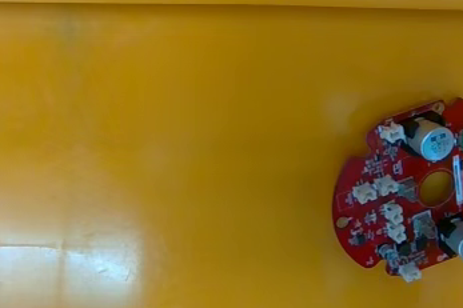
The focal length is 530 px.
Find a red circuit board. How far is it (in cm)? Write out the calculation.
Pixel: (363, 234)
Opposite edges: (350, 255), (457, 145)
Size in the image = √((457 − 350)² + (255 − 145)²) = 153 px
Physical size ≈ 7.4 cm
Distance from the camera = focal length × physical size / size in the image = 530 × 7.4 / 153 = 25.6 cm
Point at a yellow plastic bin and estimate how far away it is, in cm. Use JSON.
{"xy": [120, 47], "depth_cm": 23.6}
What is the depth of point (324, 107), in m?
0.247
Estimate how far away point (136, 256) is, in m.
0.279
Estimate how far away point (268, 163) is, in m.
0.258
